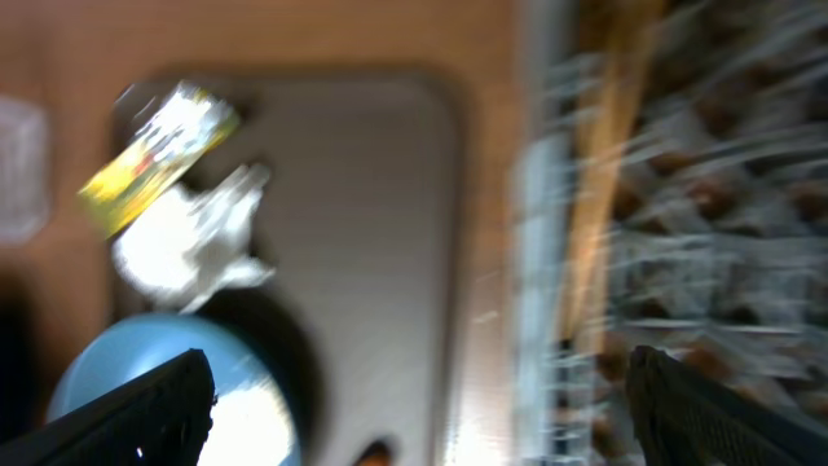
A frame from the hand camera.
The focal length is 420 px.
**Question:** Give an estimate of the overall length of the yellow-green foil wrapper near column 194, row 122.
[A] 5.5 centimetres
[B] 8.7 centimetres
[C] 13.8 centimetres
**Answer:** C

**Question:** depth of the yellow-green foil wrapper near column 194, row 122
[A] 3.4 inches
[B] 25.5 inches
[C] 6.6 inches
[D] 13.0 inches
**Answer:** D

